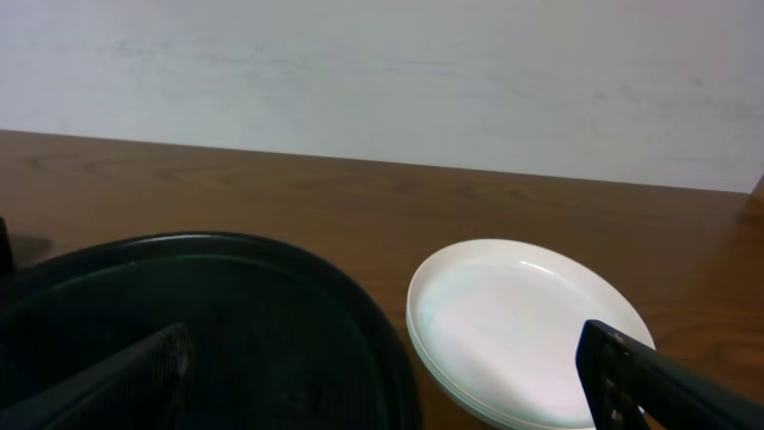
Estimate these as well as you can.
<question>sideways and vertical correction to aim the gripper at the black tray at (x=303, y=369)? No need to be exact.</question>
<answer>Adjust 5 centimetres to the left and 15 centimetres down.</answer>
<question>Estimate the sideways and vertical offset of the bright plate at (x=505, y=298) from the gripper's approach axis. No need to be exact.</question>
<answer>In the end effector's frame, pointing the fingers straight at the bright plate at (x=505, y=298) calls for a shift of 11 centimetres to the right and 14 centimetres down.</answer>
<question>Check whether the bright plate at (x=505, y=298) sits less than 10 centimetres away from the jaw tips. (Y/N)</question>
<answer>N.</answer>
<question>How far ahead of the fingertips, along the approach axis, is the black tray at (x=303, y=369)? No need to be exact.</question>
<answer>That'd be 13 centimetres.</answer>
